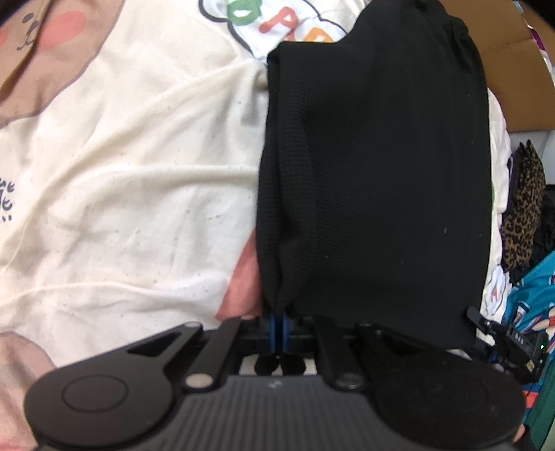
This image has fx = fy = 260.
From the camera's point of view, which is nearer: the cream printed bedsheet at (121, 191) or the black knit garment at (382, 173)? the cream printed bedsheet
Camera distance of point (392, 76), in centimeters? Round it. 16 cm
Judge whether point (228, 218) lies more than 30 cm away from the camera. nope
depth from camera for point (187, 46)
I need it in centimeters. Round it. 11 cm
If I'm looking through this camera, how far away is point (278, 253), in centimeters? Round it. 12 cm
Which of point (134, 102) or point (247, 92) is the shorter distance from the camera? point (134, 102)
